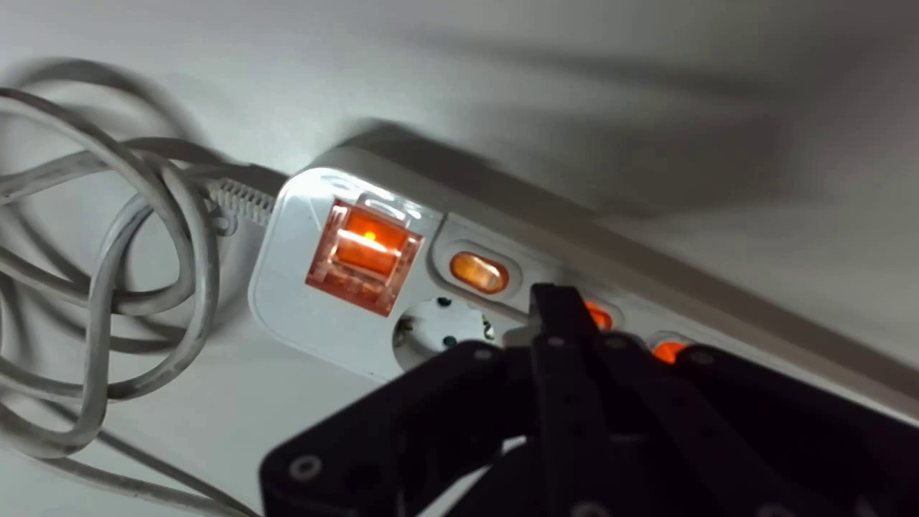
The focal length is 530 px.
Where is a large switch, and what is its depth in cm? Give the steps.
Location: (365, 255)
Endpoints: (321, 239), (407, 274)
Span in the image = sqrt((407 - 321)**2 + (274 - 239)**2) = 93 px
Actual span ~ 3.3 cm
Distance = focal length * actual span / span in the image = 530 * 3.3 / 93 = 18.8 cm
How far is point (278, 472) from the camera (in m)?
0.083
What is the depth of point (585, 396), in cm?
9.9
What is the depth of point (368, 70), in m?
0.200
